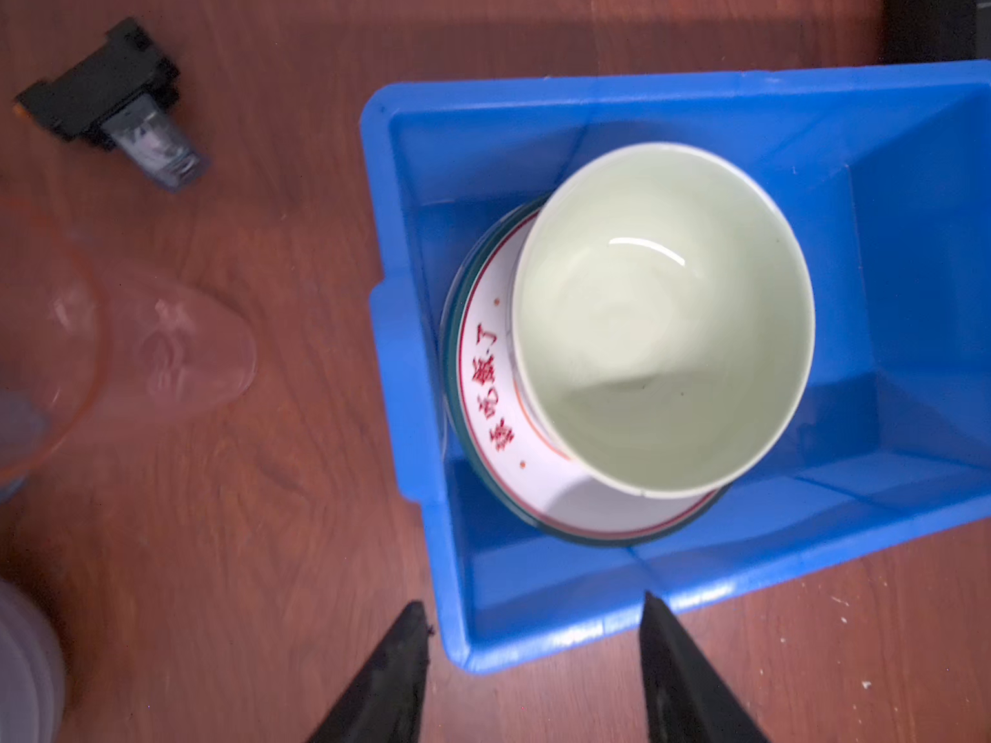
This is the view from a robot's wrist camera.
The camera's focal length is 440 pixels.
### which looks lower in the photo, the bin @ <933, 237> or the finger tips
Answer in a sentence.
In the photo, the finger tips appear lower than the bin @ <933, 237>.

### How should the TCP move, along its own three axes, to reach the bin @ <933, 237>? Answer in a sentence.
In gripper coordinates, the offset from the fingertips to the bin @ <933, 237> is 27.6 cm to the right, 3.0 cm up and 24.0 cm forward.

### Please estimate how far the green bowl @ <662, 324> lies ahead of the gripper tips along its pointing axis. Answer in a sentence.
The forward offset of the green bowl @ <662, 324> from the gripper's fingertips along the tool axis is 17.0 cm.

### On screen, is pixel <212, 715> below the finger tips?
Yes.

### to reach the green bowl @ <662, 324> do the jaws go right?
yes

